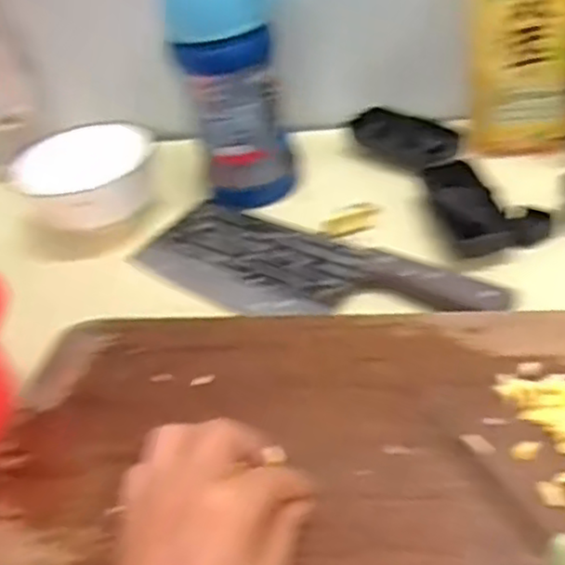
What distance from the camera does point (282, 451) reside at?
1.252 feet

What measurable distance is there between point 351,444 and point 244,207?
0.288 m

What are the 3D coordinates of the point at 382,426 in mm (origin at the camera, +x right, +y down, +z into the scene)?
(54, 77, 380)

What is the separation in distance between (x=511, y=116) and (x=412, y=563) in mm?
401

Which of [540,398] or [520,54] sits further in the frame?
[520,54]

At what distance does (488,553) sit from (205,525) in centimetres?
13.1

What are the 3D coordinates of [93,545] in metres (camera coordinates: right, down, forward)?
(-0.092, 0.130, 0.363)

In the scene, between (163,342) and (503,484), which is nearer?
(503,484)

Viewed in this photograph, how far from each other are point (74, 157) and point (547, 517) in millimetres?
498

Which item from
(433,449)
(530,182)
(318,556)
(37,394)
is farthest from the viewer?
(530,182)

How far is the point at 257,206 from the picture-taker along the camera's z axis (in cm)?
61.5

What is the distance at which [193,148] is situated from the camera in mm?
624

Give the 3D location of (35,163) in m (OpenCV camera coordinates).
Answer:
(-0.197, -0.095, 0.619)

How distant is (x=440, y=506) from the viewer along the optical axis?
34.0 centimetres

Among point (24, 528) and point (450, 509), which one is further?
point (24, 528)

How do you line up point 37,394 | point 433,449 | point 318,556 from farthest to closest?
point 37,394
point 433,449
point 318,556

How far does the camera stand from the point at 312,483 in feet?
1.172

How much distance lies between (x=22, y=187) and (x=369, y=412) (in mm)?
369

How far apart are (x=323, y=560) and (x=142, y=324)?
21.7 centimetres

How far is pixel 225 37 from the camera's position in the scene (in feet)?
1.810

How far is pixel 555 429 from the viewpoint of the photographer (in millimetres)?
353

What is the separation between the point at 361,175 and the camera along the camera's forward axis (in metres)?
0.664

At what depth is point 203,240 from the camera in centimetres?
59.0
